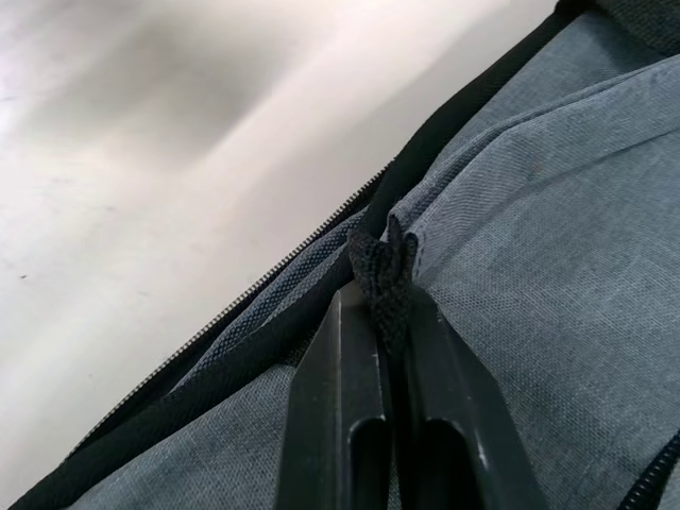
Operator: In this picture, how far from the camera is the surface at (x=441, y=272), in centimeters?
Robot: approximately 9.9 cm
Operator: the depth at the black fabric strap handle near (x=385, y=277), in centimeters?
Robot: approximately 7.5 cm
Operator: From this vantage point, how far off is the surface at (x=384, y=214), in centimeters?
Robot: approximately 10.1 cm
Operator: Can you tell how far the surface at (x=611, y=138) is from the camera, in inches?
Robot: approximately 4.6 in
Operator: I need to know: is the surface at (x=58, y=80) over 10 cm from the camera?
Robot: yes
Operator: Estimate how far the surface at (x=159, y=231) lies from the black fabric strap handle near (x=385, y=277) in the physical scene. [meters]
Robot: approximately 0.095 m
